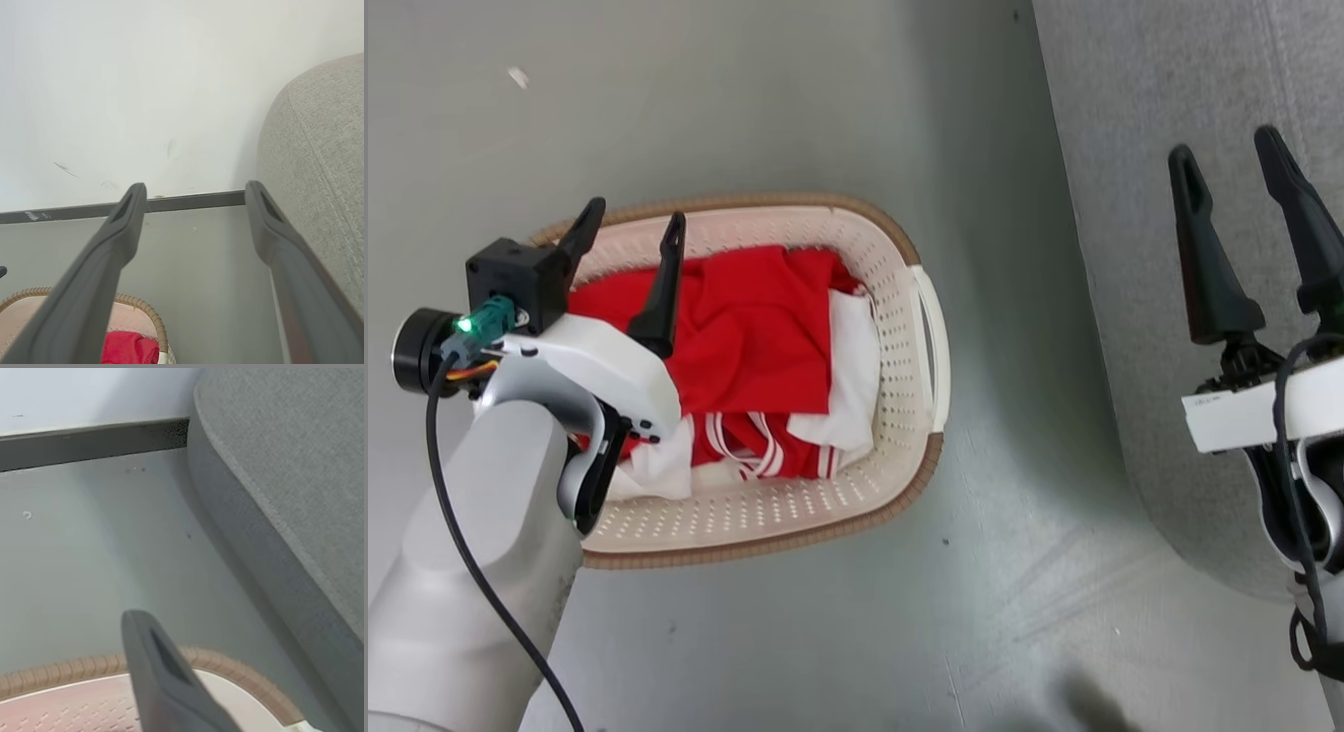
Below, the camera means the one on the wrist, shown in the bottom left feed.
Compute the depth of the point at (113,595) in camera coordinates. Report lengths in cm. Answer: Around 42.7 cm.
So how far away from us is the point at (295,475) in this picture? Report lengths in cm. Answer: It's roughly 37.5 cm from the lens.
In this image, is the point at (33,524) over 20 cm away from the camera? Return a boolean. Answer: True
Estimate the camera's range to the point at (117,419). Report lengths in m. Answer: Roughly 0.493 m from the viewpoint.
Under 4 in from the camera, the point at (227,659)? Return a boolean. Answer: False
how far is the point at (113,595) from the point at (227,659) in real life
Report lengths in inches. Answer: My estimate is 7.7 in.
